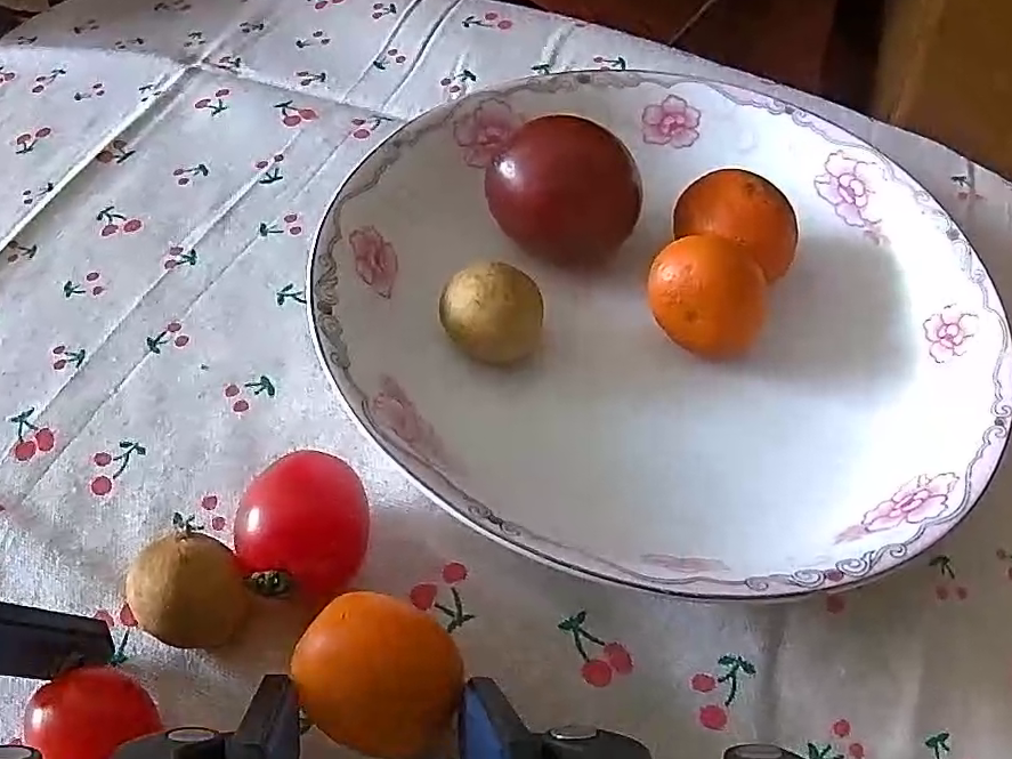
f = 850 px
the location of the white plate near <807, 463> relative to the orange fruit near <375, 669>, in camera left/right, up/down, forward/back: 104 millimetres to the right, 38 millimetres up and 41 millimetres forward
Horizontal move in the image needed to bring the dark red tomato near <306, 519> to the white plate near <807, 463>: right.
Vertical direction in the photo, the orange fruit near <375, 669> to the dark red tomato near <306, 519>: up.
